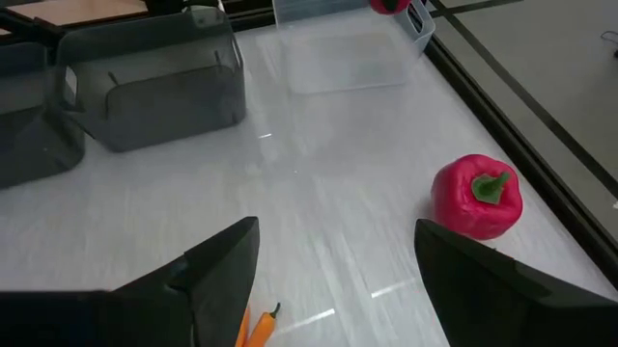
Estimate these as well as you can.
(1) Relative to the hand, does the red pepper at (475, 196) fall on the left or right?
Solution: Hmm, right.
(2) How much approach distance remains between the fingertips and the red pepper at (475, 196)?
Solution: Estimated 156 mm.
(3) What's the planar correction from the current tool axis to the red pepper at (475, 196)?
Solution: Go 135 mm to the right and 59 mm down.
